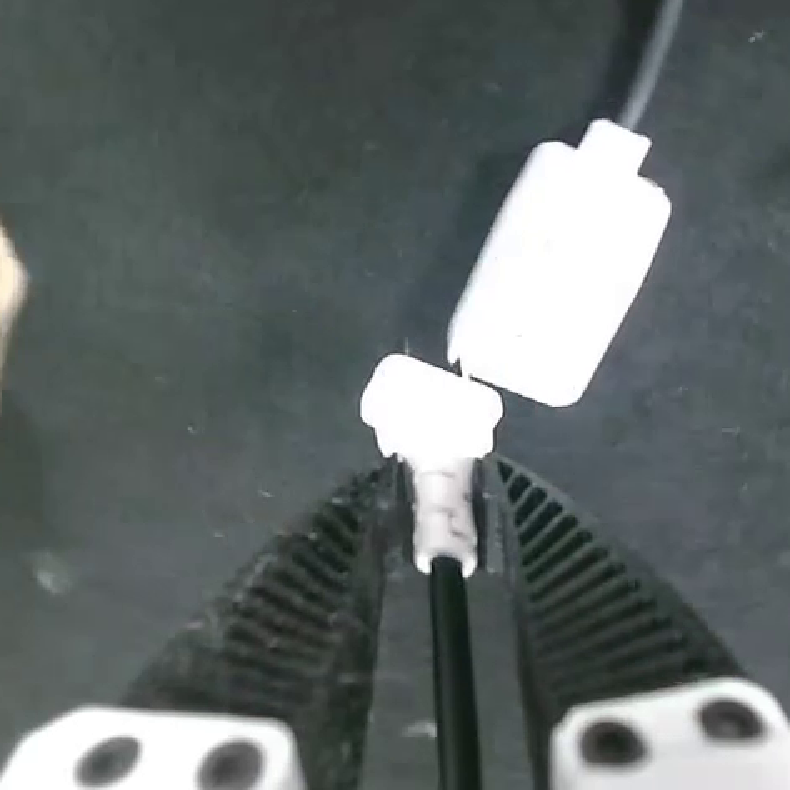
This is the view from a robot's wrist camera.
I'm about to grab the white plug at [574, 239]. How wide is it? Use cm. Approximately 3.2 centimetres.
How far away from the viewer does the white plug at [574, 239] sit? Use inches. Approximately 5.9 inches.
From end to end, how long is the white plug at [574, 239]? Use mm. Approximately 57 millimetres.
